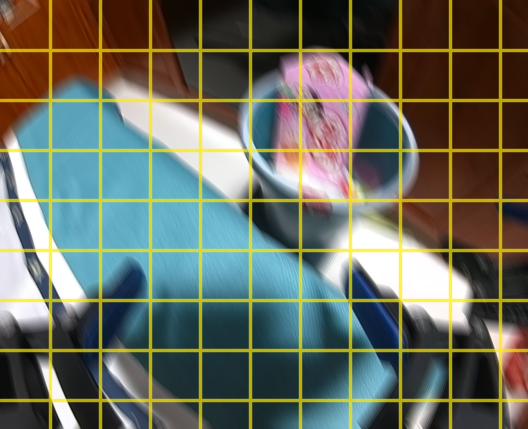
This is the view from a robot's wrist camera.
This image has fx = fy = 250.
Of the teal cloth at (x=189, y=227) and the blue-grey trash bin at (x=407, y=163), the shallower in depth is the teal cloth.
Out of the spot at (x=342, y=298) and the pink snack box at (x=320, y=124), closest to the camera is the spot at (x=342, y=298).
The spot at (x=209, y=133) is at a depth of 836 mm.
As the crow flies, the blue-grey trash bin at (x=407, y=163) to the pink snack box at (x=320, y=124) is 130 mm.
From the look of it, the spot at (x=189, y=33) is 506 mm from the camera.
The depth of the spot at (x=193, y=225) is 174 mm.
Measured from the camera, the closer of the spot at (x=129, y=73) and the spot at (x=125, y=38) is the spot at (x=125, y=38).
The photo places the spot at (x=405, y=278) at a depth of 627 mm.
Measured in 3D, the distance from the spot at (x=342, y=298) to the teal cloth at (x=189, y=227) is 119 mm.
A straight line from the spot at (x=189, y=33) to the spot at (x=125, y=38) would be 416 mm long.
